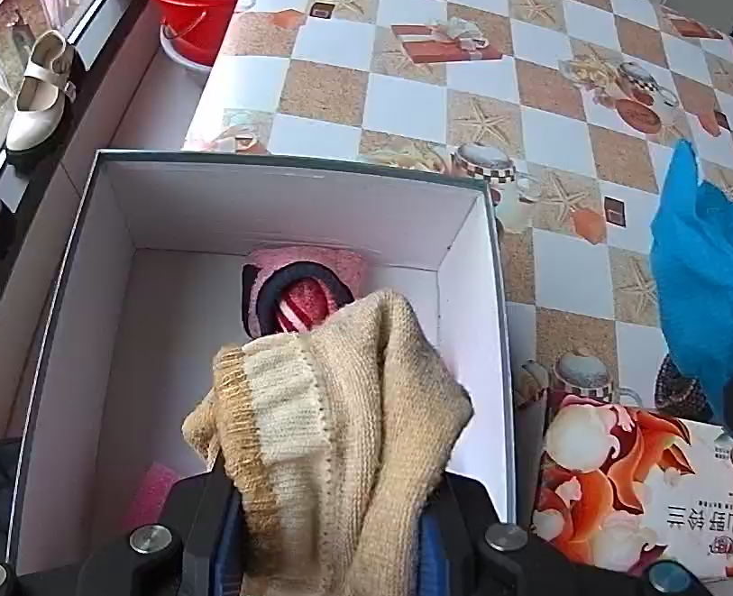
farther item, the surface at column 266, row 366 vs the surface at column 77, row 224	the surface at column 77, row 224
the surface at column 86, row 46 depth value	89 cm
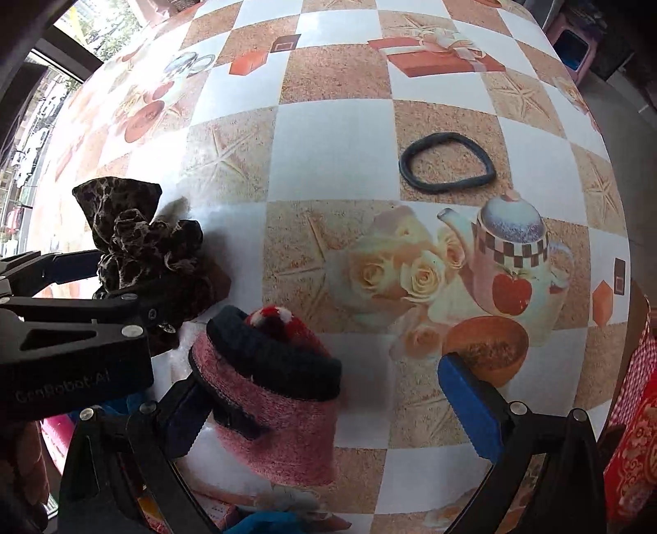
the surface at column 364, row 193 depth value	11 cm
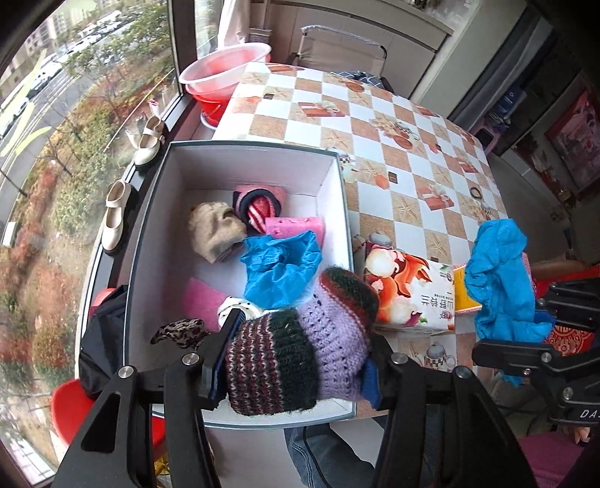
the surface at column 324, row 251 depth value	28 cm
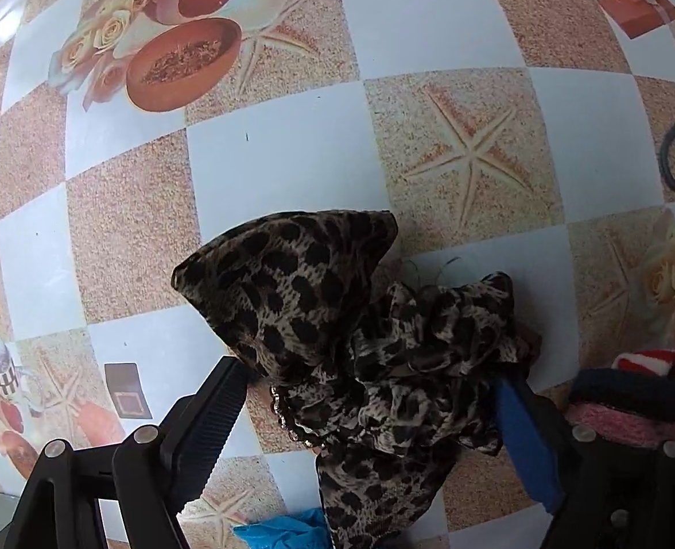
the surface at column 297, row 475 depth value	12 cm
